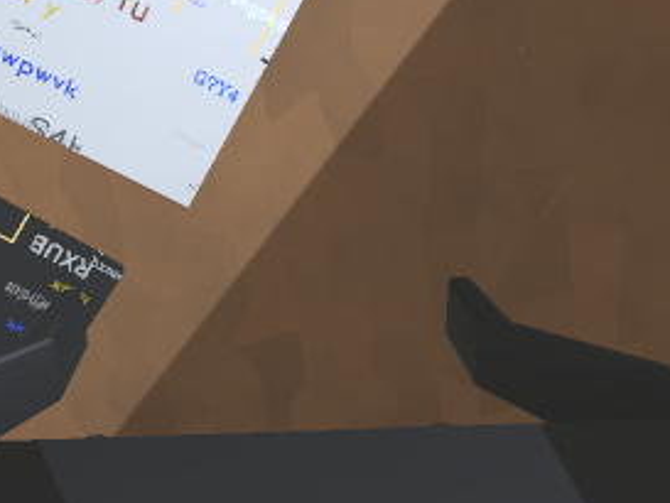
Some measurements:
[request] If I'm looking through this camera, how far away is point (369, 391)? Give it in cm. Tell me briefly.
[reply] From the lens, point (369, 391) is about 22.0 cm away.
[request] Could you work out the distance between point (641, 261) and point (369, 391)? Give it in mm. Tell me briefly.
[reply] Measured in 3D, the distance from point (641, 261) to point (369, 391) is 104 mm.
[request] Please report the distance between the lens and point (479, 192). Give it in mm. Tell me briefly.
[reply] The distance from the camera to point (479, 192) is 192 mm.
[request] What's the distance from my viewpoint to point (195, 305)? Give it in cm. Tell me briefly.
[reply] Relative to the camera, point (195, 305) sits at a depth of 19.4 cm.
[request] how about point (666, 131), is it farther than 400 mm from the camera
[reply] no
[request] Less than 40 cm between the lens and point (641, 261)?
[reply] yes
